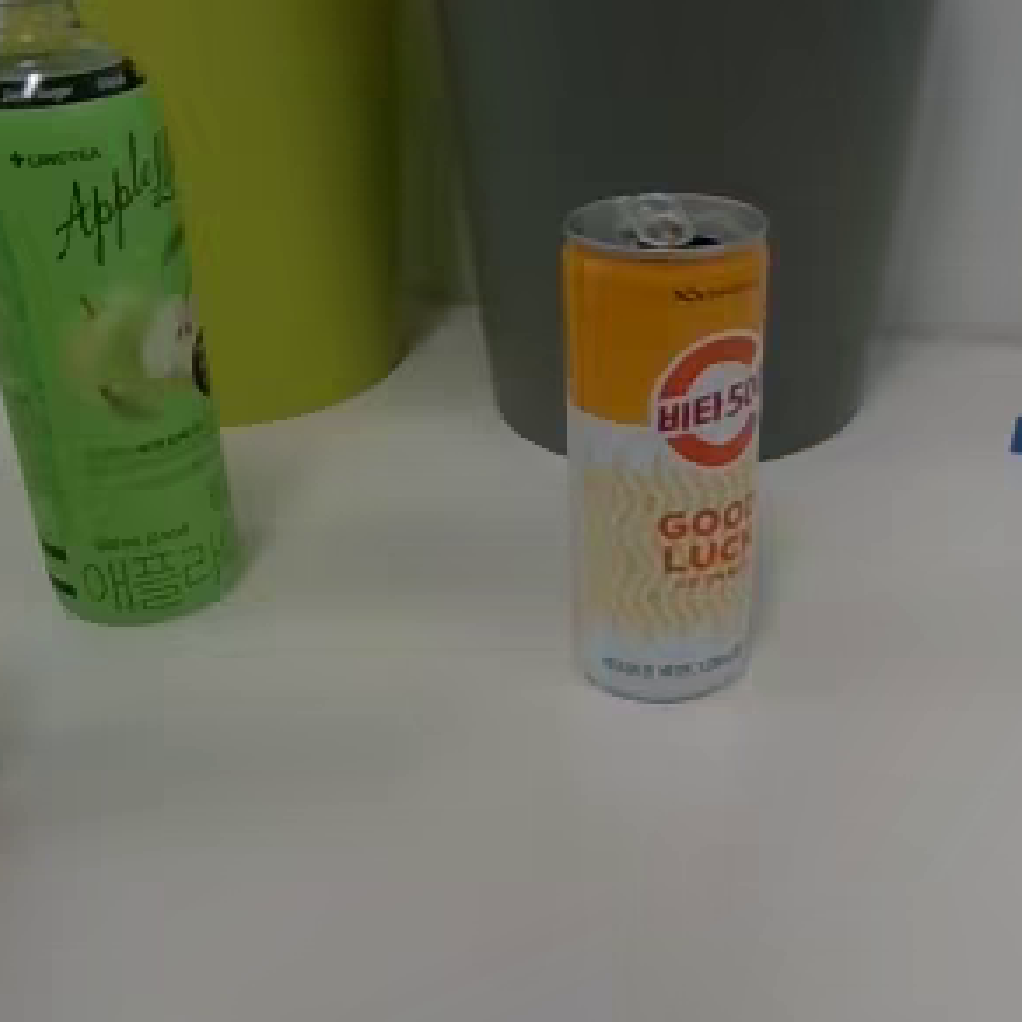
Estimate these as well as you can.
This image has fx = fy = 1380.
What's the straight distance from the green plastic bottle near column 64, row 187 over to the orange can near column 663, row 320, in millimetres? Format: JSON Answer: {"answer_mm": 171}
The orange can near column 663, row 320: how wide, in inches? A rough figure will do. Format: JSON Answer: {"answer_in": 2}
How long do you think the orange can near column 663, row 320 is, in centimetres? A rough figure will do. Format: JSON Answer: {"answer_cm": 14}
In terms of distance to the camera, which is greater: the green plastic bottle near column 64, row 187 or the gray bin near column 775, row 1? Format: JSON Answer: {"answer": "gray bin"}
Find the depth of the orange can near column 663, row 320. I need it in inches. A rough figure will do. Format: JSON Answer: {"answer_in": 13}
